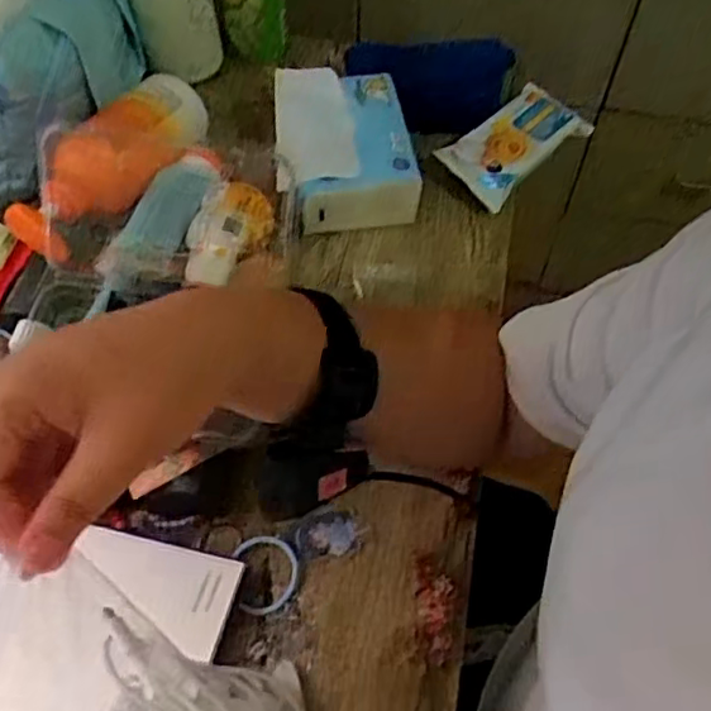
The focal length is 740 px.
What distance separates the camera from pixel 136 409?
0.285 m

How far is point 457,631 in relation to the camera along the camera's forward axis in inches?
18.08

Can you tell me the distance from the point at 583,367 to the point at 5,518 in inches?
10.90

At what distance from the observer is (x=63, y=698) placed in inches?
16.00

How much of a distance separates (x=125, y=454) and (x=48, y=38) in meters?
0.421

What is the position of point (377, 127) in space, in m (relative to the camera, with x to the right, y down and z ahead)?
(0.019, -0.191, 0.623)

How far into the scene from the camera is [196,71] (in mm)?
754

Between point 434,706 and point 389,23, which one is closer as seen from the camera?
point 434,706

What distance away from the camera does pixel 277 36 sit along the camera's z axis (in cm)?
74.8

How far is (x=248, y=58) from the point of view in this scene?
0.766 meters

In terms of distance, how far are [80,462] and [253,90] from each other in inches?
22.30

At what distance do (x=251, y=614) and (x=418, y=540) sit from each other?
117 mm

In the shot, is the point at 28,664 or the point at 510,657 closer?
the point at 28,664

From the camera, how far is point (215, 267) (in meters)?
0.555

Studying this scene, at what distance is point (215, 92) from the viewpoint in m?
0.732

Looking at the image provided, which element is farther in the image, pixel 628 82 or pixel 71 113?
pixel 628 82

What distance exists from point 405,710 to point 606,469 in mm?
195

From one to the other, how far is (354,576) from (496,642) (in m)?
0.143

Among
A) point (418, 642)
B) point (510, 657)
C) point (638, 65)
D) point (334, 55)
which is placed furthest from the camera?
point (638, 65)

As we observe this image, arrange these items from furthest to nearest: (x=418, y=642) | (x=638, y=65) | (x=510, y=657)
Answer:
1. (x=638, y=65)
2. (x=510, y=657)
3. (x=418, y=642)

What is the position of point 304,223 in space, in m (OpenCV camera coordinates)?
(-0.043, -0.110, 0.621)

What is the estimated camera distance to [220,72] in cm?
73.1

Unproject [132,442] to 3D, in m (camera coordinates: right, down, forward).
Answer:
(-0.086, 0.033, 0.287)
